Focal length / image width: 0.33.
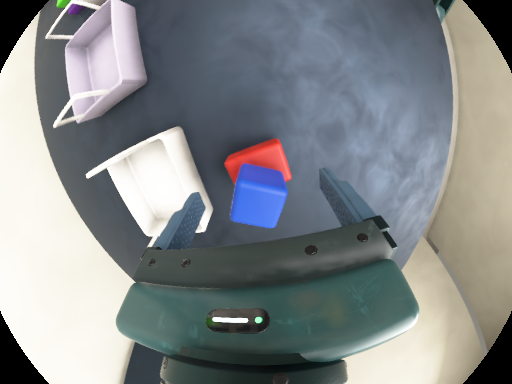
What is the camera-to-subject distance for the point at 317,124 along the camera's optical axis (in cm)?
19.2

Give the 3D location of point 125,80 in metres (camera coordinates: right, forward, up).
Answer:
(-0.146, 0.121, 0.125)

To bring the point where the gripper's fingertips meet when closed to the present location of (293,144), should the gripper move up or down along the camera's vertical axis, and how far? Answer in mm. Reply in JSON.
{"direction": "up", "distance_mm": 58}

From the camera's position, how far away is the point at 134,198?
22.2cm

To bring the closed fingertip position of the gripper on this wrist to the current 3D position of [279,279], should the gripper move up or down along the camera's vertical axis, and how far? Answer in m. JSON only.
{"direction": "down", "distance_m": 0.030}

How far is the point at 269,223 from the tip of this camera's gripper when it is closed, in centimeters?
4.0

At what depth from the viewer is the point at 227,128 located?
0.655 ft

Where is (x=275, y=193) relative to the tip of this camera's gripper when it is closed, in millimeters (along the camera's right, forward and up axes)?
(15, 0, -4)

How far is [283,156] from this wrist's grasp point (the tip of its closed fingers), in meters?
0.058

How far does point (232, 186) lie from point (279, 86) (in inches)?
5.84

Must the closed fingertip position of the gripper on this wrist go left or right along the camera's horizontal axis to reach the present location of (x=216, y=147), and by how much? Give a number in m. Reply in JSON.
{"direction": "left", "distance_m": 0.054}

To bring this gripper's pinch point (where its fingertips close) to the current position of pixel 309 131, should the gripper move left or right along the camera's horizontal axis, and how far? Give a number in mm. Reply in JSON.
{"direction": "right", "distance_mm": 65}

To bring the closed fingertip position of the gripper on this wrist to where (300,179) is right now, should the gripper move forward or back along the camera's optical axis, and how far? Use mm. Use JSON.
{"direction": "forward", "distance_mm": 80}

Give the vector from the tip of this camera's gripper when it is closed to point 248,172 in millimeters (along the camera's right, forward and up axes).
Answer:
(-10, 14, 17)

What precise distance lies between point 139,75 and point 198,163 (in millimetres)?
150

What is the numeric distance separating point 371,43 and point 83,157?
0.530 meters

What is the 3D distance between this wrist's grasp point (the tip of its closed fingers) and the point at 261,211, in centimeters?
2.4

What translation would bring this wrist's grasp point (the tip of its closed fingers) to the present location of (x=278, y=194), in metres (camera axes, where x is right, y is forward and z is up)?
(0.018, 0.000, -0.004)

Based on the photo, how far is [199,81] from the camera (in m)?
0.168

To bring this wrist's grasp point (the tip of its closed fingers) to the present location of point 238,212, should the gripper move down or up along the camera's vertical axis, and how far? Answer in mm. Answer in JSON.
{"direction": "down", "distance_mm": 22}
